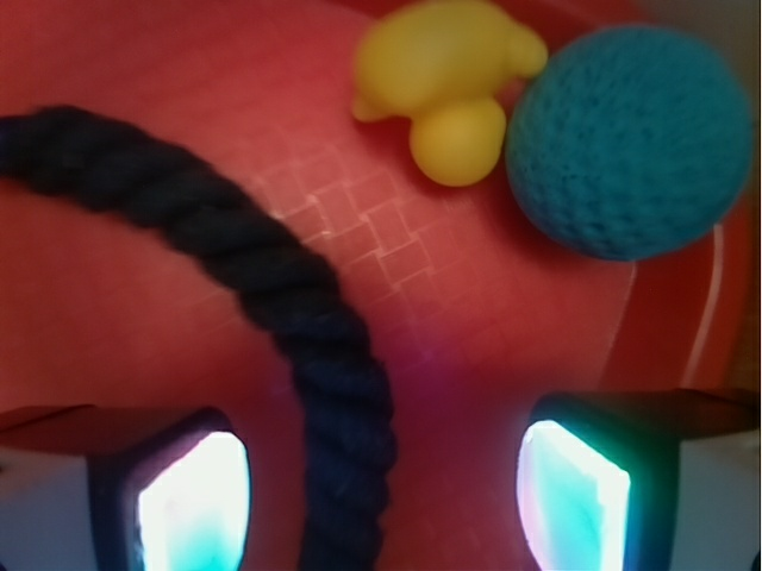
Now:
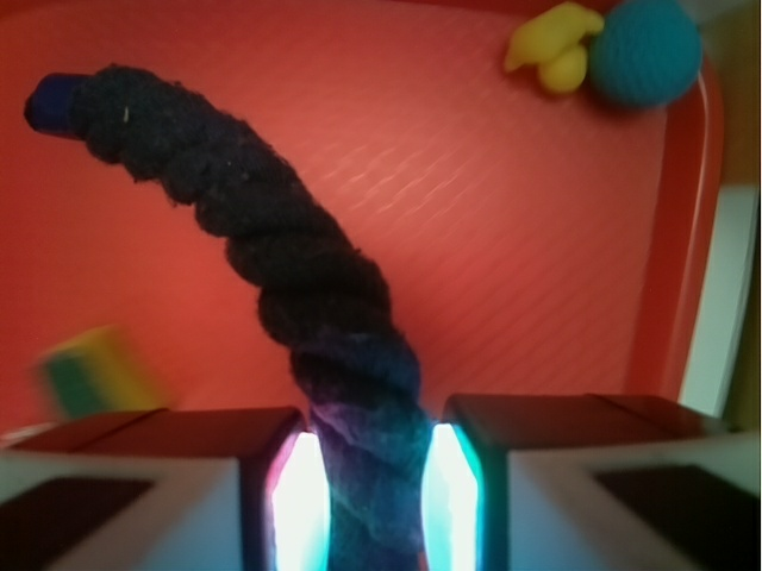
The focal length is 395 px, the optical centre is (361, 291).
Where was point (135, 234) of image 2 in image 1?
out of view
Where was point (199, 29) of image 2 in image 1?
out of view
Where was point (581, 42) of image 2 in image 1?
[496, 96]
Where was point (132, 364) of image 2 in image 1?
out of view
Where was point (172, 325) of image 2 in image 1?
out of view
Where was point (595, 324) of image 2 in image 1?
out of view
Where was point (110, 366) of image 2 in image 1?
out of view
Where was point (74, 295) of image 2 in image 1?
out of view
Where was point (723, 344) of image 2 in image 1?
out of view
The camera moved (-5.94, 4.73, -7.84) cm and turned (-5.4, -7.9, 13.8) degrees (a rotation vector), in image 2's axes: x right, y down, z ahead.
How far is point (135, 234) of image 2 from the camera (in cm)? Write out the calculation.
In image 1: out of view, so can't triangulate
Depth: about 16.3 cm
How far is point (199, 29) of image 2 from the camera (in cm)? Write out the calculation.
In image 1: out of view, so can't triangulate
Depth: about 14.8 cm
